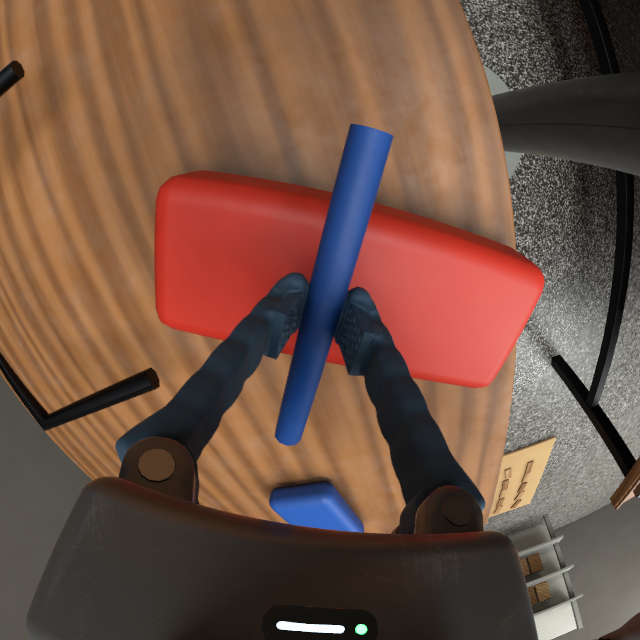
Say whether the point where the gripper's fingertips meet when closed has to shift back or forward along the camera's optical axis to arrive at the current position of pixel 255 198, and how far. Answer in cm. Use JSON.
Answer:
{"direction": "forward", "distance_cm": 3.3}

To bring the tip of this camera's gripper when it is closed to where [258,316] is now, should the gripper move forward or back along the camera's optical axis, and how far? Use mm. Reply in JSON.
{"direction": "back", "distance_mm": 43}

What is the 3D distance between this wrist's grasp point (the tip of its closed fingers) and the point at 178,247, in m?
0.128

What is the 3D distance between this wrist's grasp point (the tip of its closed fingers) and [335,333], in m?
0.017

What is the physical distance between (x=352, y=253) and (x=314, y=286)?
2.5 centimetres

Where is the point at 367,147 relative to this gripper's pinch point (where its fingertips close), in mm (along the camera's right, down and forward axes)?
(19, -64, -58)

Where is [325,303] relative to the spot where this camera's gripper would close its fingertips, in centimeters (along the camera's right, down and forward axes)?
(0.2, 0.0, -2.0)

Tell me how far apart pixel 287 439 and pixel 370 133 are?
0.190 metres

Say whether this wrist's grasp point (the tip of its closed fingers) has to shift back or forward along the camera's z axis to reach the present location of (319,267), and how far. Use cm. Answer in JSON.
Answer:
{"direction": "back", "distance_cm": 2.6}

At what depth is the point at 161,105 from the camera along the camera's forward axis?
0.761 feet

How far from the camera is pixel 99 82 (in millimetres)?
211

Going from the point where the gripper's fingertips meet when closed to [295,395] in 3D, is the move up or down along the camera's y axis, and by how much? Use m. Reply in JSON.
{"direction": "down", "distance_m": 0.053}

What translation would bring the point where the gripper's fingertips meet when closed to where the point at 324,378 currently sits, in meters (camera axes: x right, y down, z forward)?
(0.004, 0.079, 0.209)

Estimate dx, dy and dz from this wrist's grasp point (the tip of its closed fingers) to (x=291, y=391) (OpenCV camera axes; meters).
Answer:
(-0.018, 0.051, 0.012)

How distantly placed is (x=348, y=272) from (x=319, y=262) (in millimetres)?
15

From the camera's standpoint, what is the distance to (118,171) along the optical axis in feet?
0.865

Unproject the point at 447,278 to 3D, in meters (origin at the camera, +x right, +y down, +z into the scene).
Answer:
(0.097, -0.031, 0.229)

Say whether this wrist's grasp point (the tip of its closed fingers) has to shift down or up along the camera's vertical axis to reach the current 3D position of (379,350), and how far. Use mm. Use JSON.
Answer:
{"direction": "down", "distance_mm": 21}

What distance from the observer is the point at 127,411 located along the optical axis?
0.447m

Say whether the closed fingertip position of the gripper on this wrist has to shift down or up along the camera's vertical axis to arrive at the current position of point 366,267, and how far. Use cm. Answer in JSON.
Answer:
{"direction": "up", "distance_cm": 3.0}
